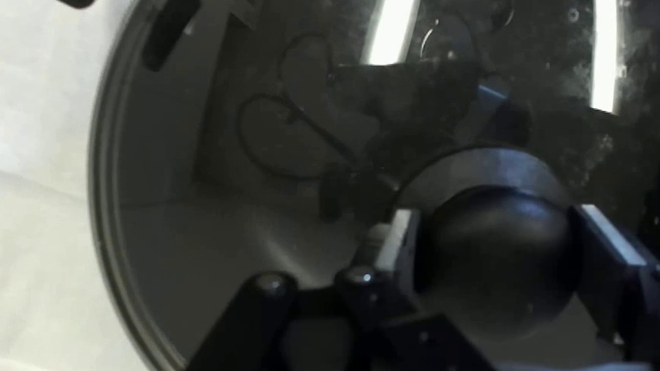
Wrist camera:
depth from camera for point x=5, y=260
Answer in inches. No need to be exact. Point x=5, y=260 sits about 13 in away.
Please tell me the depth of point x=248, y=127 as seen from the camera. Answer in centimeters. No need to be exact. 20 cm from the camera.
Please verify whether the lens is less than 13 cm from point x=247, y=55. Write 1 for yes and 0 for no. 0
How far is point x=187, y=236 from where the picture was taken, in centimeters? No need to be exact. I'd estimate 20 cm.
